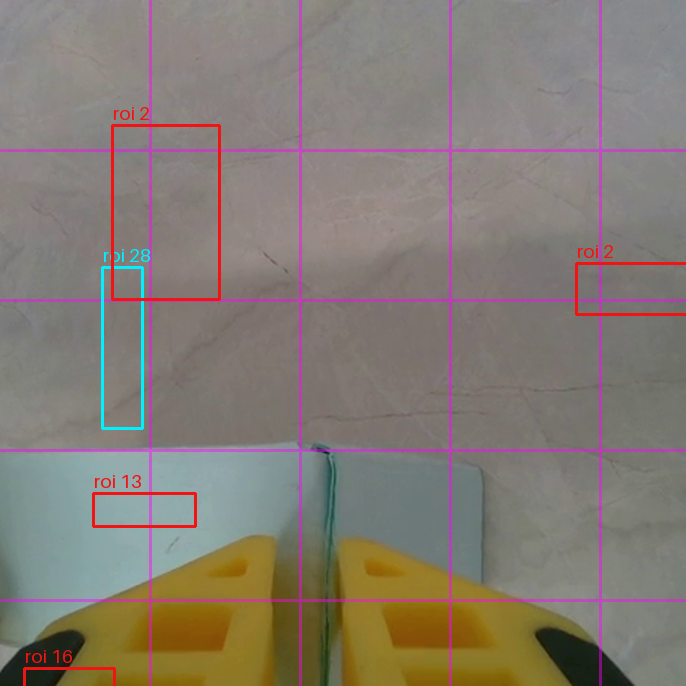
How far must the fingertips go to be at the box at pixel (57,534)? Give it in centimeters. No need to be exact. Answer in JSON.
{"result_cm": 6}
